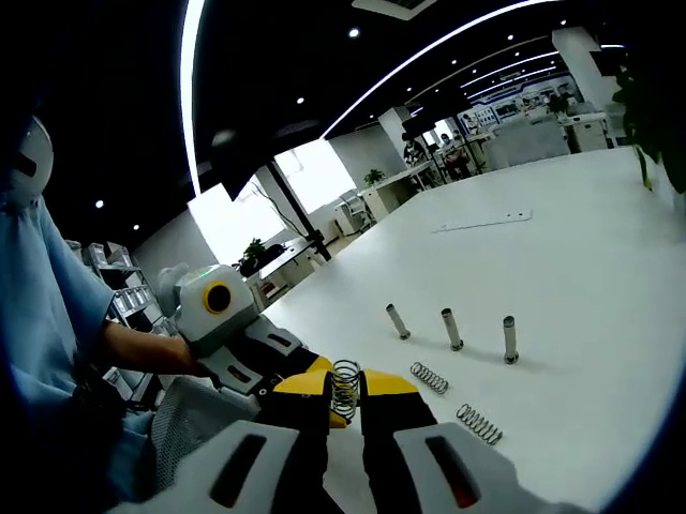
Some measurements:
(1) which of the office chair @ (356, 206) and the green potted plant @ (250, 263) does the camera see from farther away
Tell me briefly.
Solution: The office chair is further away.
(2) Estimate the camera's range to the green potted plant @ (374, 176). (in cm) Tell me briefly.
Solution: The green potted plant @ (374, 176) sits about 421.1 cm away.
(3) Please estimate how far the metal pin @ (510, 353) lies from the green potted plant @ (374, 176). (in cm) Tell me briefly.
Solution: They're about 446.5 cm apart.
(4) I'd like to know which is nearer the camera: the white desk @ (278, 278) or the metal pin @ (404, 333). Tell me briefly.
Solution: The metal pin, by the look of it.
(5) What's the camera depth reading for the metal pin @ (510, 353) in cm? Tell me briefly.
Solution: 16.9 cm or so.
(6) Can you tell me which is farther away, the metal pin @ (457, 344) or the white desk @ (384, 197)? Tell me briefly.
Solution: the white desk
